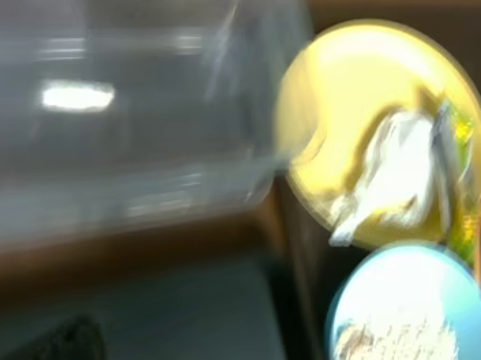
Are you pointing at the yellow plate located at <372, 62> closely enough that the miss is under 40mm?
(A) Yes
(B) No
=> B
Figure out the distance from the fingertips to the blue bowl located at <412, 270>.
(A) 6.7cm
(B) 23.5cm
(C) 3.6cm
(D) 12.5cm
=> B
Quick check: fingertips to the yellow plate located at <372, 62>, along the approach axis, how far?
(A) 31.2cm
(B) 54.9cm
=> A
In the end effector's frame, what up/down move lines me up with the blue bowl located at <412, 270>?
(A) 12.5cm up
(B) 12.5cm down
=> B
